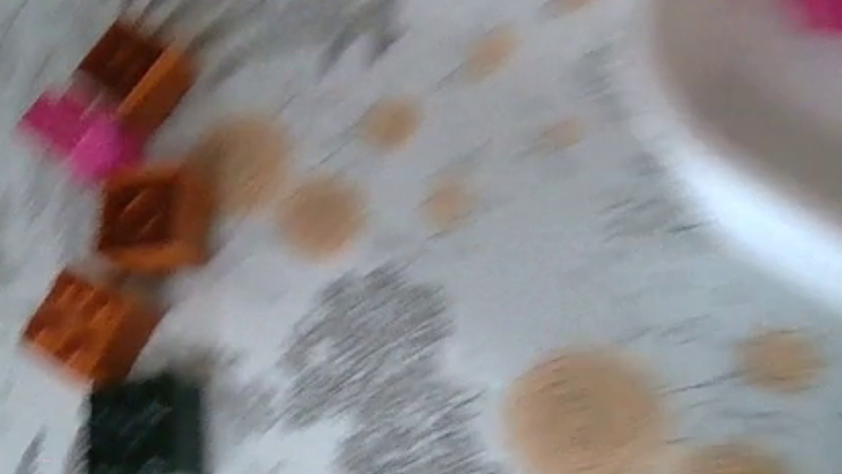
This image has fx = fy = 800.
**For a two-finger grasp, how wide is the brown lego at 88,327? Use a full sentence.**
The width across the brown lego at 88,327 works out to 3.5 centimeters.

**For a two-finger grasp, how wide is the orange lego at 156,207? Use a full sentence.**
The width across the orange lego at 156,207 works out to 3.6 centimeters.

**Where along the depth axis is the brown lego at 88,327, counting from the camera? Use a full sentence.**
Measured from the camera, the brown lego at 88,327 is 25.3 centimeters away.

**Based on this photo, what's the distance between the brown lego at 88,327 and the orange lego at 156,207? Use a full sentence.**
A string stretched from the brown lego at 88,327 to the orange lego at 156,207 would measure 4.4 centimeters.

**Guess how far the orange lego at 156,207 is from the lens. Use a full sentence.**
Looking through the camera, the orange lego at 156,207 is about 26.4 centimeters away.

